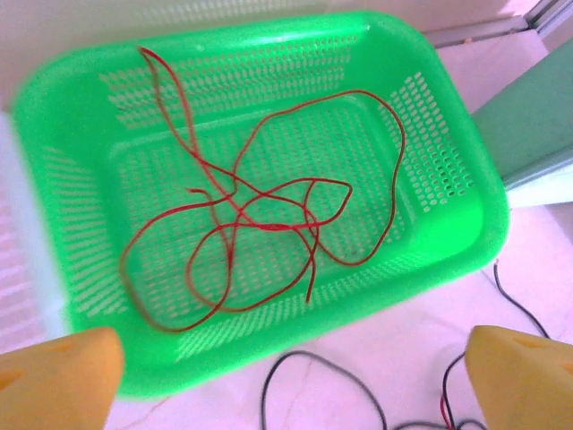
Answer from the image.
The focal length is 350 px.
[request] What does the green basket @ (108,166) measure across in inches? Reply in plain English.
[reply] Around 14.3 inches, I'd say.
